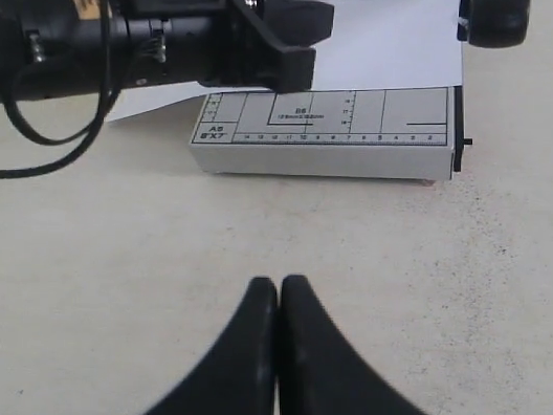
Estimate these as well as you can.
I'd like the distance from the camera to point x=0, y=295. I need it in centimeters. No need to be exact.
about 37 centimeters

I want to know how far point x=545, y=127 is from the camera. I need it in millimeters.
about 346 millimeters

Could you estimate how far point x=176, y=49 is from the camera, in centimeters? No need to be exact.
about 25 centimeters

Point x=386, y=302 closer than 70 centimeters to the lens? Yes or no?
yes

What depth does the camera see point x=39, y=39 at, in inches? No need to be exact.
about 8 inches

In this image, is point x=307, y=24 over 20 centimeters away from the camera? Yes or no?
yes

